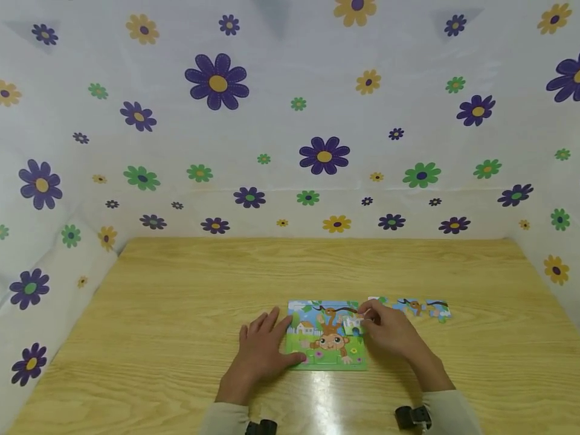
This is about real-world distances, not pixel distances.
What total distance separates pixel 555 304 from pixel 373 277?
0.367 m

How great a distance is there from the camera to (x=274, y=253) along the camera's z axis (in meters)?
0.748

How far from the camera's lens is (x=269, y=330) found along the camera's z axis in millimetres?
553

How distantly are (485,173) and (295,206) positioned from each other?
406 millimetres

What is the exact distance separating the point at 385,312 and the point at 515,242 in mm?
442

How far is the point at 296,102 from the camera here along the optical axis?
505 mm

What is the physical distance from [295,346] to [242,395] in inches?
6.05

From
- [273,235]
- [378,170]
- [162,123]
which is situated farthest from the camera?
[273,235]

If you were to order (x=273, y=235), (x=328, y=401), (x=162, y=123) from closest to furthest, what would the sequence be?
(x=328, y=401)
(x=162, y=123)
(x=273, y=235)

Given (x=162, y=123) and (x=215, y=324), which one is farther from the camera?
(x=215, y=324)

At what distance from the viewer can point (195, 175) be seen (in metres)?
0.635

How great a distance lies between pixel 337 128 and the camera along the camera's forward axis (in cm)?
54.1

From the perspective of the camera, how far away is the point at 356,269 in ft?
2.269

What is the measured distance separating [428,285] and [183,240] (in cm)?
61.1

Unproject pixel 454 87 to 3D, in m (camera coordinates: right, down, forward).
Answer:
(0.269, -0.236, 0.473)

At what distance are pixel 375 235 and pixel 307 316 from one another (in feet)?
0.938

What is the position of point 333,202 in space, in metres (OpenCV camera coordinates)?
(0.100, -0.038, 0.676)

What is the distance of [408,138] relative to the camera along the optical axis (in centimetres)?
54.2

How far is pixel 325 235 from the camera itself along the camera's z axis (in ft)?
2.492

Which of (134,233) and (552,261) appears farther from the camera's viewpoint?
(134,233)

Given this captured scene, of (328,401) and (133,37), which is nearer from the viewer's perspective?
(133,37)

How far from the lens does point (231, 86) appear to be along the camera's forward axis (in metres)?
0.489

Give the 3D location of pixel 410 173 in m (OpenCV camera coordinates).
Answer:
(0.250, -0.101, 0.602)
